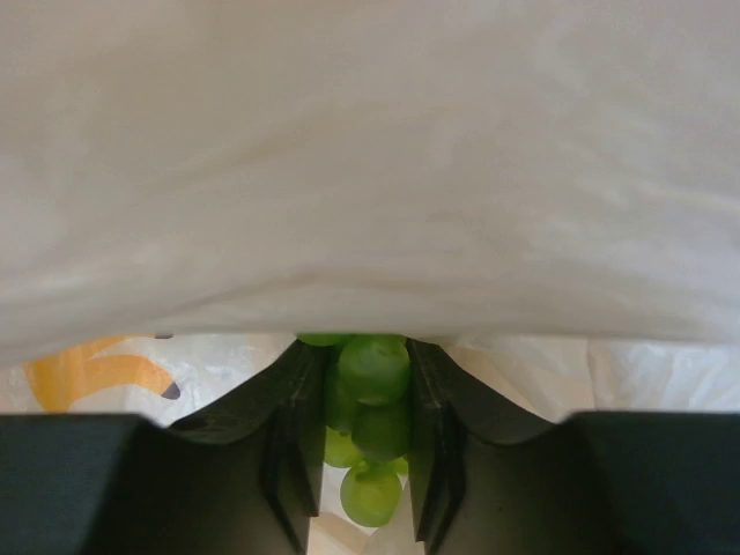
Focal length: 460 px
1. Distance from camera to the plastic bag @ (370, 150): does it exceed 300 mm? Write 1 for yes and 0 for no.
0
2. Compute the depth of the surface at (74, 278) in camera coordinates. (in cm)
14.6 cm
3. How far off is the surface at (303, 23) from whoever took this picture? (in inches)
5.1 in
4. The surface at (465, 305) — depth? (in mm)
143 mm
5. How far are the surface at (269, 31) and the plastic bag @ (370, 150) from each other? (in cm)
4.4 cm
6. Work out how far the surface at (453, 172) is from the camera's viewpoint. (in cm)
14.0 cm
